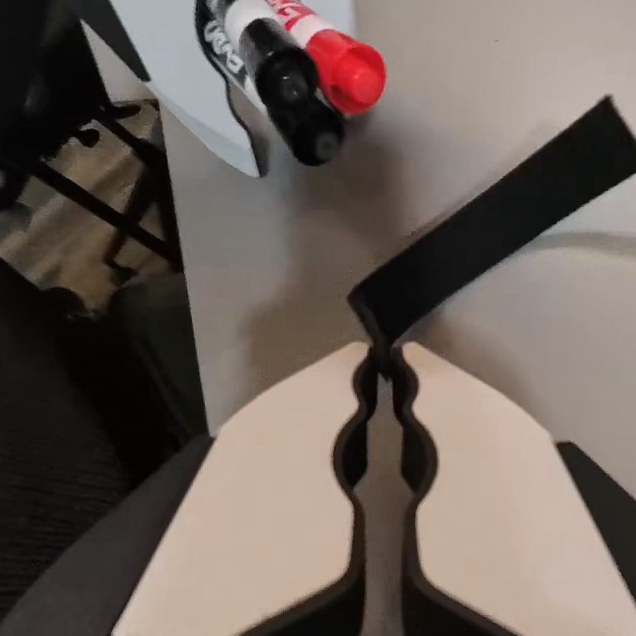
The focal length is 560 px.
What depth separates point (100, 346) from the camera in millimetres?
384

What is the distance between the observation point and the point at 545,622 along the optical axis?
0.060 metres

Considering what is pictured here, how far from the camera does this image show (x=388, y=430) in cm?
17.5

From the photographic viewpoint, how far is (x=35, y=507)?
0.818 feet

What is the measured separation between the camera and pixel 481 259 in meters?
0.176

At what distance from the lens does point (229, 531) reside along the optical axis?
3.06 inches

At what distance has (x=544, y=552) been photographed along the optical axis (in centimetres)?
7.0

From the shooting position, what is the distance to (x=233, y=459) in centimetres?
9.2

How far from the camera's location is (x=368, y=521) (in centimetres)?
16.4
